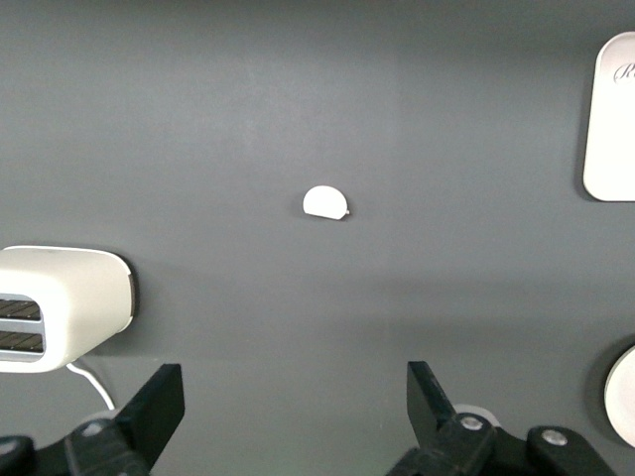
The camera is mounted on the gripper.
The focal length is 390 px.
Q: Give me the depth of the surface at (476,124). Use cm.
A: It's 54.3 centimeters away.
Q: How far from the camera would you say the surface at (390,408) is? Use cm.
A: Its depth is about 61.7 centimeters.
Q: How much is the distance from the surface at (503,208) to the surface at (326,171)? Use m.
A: Approximately 0.264 meters.
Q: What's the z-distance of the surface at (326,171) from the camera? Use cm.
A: 56.9 centimeters.
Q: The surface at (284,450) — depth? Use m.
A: I'd say 0.643 meters.
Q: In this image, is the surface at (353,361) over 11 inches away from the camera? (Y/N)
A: Y
